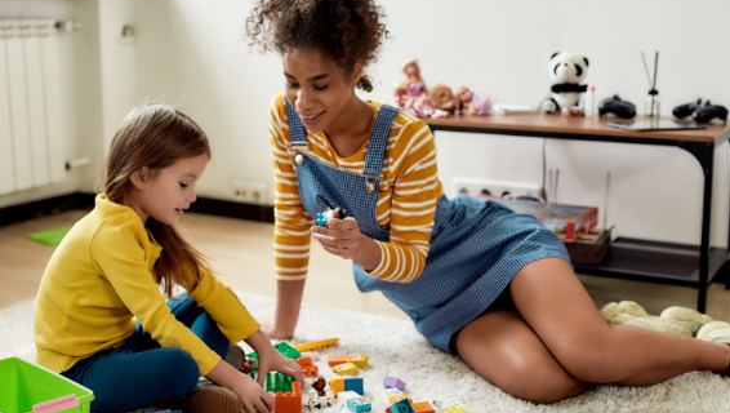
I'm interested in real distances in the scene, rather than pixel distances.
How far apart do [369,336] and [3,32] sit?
177cm

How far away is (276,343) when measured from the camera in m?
1.82

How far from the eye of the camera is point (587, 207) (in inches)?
96.1

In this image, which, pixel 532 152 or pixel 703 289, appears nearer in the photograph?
pixel 703 289

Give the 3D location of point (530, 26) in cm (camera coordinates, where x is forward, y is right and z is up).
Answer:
(259, 50, 55)

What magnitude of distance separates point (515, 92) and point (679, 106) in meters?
0.50

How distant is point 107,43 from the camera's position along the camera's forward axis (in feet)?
10.4

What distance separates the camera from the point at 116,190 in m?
1.44

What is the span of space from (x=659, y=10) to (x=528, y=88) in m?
0.43

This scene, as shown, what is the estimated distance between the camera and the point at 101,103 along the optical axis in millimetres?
3189

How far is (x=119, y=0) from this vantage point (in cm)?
320

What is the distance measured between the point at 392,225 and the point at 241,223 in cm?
156

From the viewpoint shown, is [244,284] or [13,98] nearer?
[244,284]

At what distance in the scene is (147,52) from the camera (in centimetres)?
330

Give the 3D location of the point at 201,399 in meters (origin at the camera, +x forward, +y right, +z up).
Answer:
(1.46, -0.28, -0.33)

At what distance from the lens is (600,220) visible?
262 centimetres

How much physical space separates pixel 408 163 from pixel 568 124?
2.48ft

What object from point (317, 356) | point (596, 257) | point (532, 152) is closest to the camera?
point (317, 356)

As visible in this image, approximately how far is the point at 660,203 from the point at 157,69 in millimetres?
1915

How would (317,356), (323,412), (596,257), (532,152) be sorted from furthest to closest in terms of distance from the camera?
(532,152)
(596,257)
(317,356)
(323,412)

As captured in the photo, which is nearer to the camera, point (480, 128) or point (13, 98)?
point (480, 128)

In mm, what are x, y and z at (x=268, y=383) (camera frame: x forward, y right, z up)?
(1572, -178, -329)

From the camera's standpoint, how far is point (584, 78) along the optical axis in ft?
8.04
